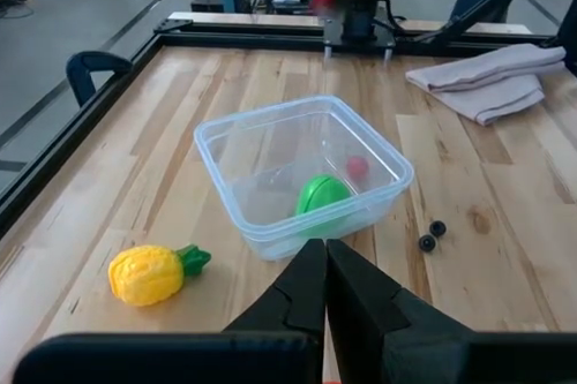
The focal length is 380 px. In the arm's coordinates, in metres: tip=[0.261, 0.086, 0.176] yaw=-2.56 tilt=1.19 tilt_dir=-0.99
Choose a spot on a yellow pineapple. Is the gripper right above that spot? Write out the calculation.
Yellow pineapple: pixel (150, 273)
Spot straight below the gripper: below the picture
Error right in the picture ~ -0.125 m
Error up in the picture ~ 0.106 m
Picture right, in the arm's axes = (cos(yaw), sin(yaw)) = (cos(-2.56), sin(-2.56)) = (-0.836, -0.549)
Picture up, in the arm's axes = (-sin(yaw), cos(yaw)) = (0.549, -0.836)
Move = error right * picture right + error up * picture up = -0.125 * (-0.836, -0.549) + 0.106 * (0.549, -0.836) = (0.163, -0.020) m
New position = tip + move = (0.261, 0.086) + (0.163, -0.020) = (0.424, 0.066) m
Distance to move = sqrt(0.163**2 + (-0.020)**2) = 0.164 m
Lined up (within 0.02 m)? 0.164 >= 0.02, so no
